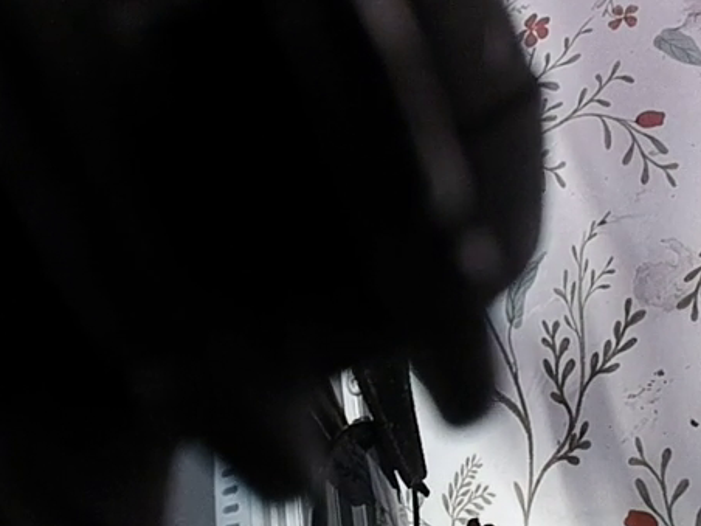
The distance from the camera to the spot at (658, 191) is 153 mm.
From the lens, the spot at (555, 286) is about 173 mm away.
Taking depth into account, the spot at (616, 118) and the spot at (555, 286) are 67 mm apart.
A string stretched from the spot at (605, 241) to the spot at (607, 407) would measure 55 mm.
